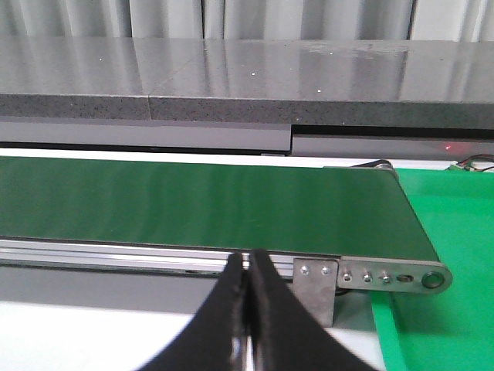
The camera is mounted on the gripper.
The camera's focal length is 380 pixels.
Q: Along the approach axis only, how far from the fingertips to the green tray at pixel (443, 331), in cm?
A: 13.8 centimetres
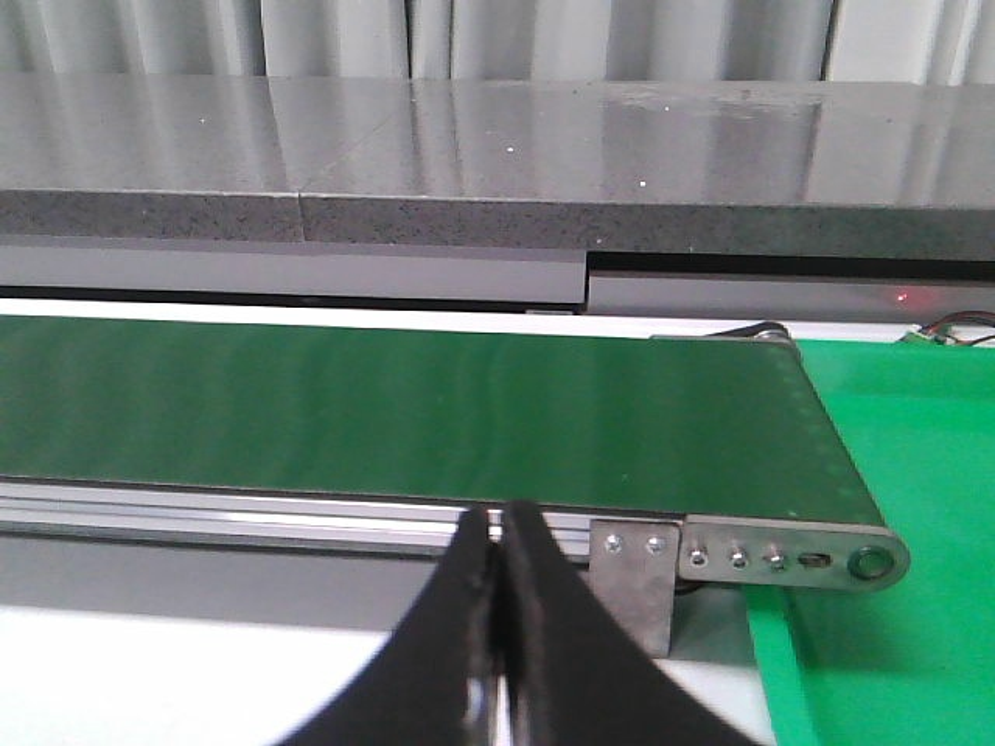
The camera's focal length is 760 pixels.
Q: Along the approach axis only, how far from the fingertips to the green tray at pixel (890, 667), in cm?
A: 13.9 centimetres
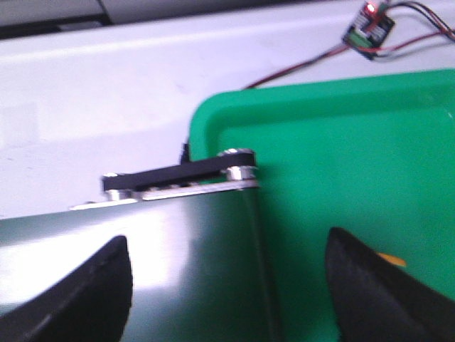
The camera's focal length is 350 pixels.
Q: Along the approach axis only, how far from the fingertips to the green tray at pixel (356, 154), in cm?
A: 18.9 centimetres
